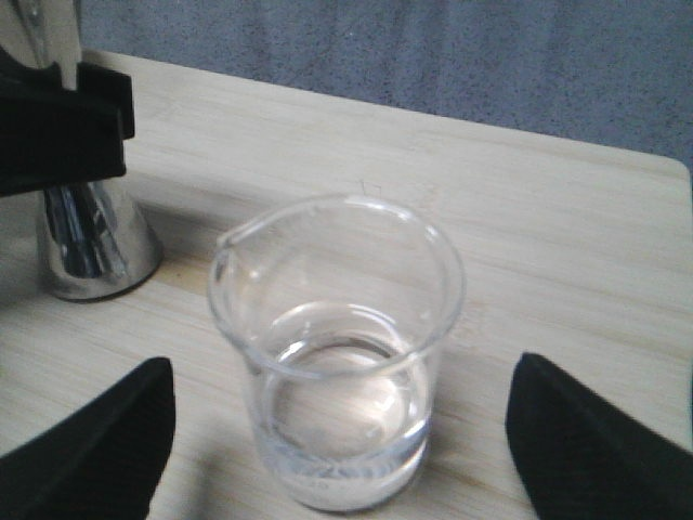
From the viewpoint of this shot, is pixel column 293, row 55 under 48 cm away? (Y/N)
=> Y
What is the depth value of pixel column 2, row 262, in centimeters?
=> 18.9
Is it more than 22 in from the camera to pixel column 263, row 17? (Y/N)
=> N
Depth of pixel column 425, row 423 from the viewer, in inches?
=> 5.4
